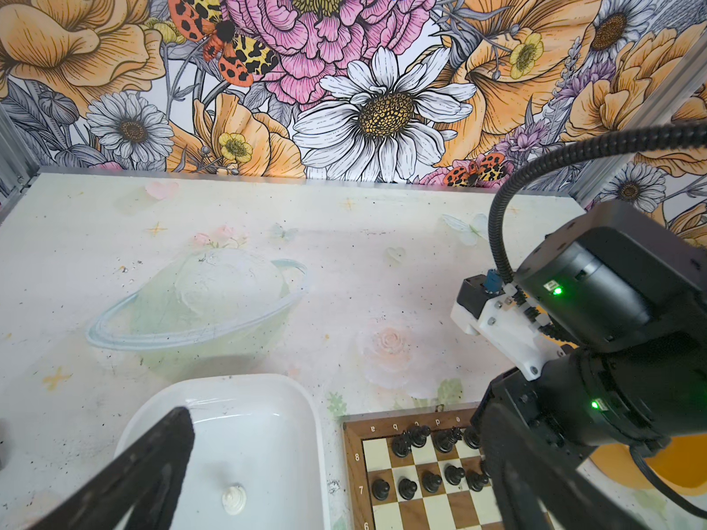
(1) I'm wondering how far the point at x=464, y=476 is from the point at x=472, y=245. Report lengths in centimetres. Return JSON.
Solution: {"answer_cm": 36.8}
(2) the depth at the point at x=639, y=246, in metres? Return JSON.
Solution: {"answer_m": 0.154}
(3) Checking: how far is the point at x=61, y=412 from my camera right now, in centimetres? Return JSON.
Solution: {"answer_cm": 29.1}
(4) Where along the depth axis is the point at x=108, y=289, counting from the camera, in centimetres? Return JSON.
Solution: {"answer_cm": 37.7}
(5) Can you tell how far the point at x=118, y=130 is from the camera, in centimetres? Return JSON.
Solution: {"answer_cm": 49.1}
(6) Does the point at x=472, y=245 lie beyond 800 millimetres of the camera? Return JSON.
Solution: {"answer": false}
